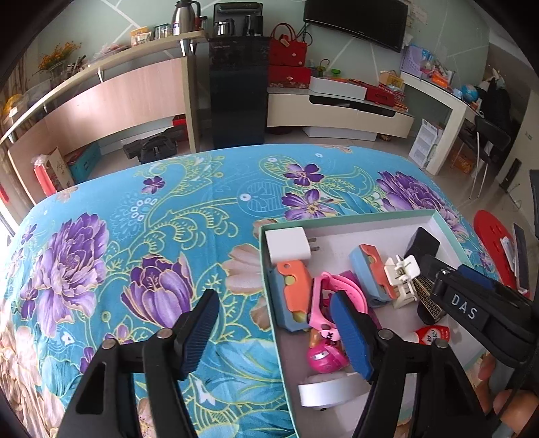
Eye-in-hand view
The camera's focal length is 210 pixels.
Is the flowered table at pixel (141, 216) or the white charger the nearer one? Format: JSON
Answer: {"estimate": "white charger"}
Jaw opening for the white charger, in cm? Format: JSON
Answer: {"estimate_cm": 4.2}
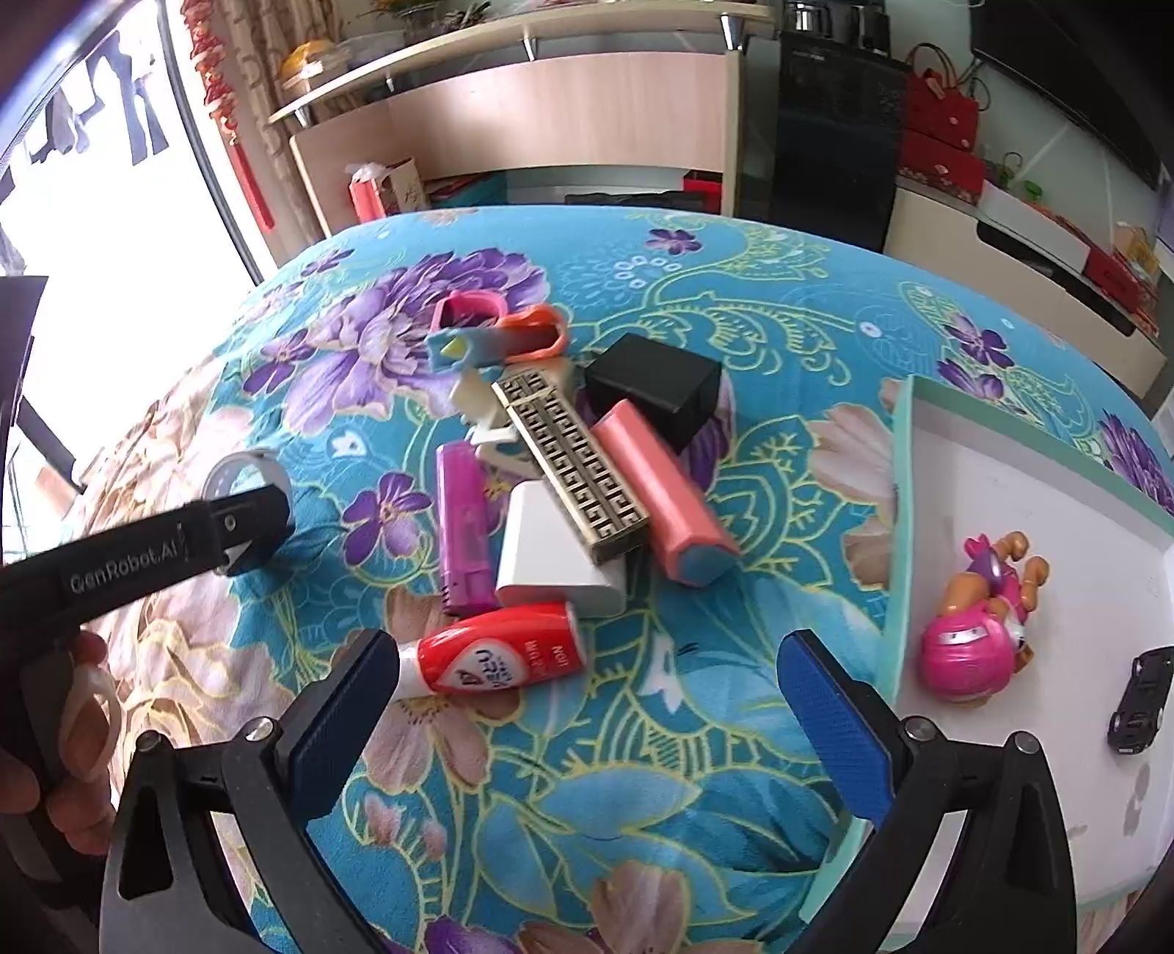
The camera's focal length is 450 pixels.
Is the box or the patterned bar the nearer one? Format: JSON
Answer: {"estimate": "patterned bar"}
